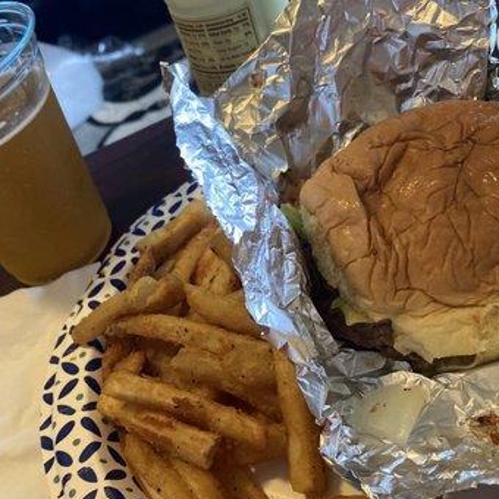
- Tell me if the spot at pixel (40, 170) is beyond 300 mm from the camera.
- yes
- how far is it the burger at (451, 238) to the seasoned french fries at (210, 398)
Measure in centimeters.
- 12.1 cm
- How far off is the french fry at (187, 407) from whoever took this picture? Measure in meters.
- 0.484 m
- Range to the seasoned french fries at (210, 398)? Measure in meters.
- 0.491 m
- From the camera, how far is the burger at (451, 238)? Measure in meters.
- 0.439 m
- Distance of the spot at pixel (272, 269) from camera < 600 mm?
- yes
